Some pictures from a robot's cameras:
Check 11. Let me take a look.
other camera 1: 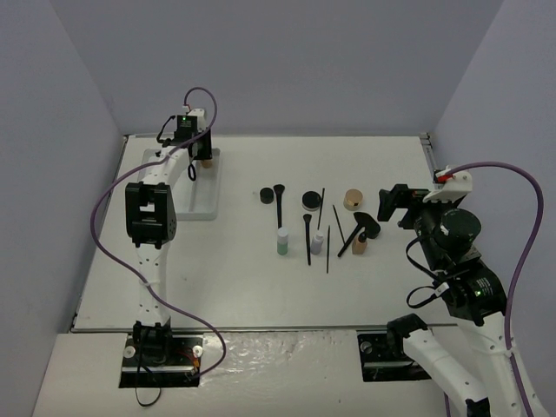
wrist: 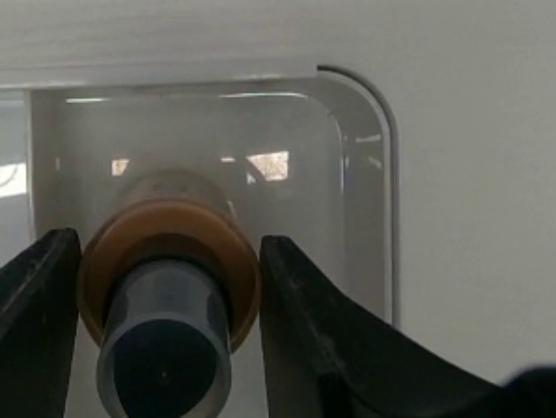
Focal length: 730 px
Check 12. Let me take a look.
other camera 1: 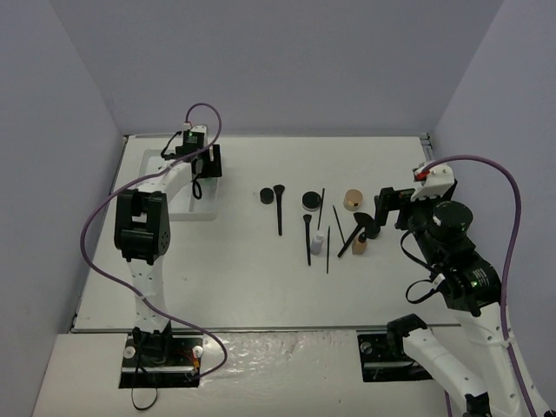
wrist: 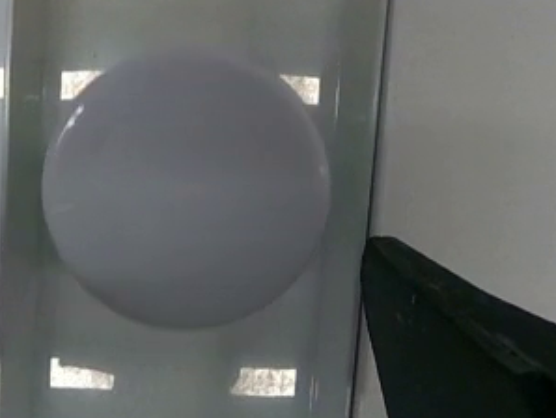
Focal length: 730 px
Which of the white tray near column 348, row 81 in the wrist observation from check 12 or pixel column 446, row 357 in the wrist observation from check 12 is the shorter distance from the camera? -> pixel column 446, row 357 in the wrist observation from check 12
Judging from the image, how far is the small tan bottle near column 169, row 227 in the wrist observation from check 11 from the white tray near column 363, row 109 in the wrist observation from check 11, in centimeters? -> 8.9cm
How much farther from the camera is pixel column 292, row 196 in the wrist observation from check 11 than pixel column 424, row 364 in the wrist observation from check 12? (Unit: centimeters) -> 8.4cm
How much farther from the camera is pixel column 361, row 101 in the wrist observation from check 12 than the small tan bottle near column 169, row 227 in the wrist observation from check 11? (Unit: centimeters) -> 6.3cm
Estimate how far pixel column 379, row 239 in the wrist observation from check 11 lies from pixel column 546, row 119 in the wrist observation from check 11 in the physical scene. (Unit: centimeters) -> 5.7cm
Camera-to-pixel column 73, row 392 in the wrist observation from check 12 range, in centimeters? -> 19.6cm
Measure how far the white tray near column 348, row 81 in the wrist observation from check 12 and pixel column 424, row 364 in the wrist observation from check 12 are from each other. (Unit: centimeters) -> 9.5cm
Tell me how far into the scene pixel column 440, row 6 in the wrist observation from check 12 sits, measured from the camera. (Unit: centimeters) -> 19.2cm
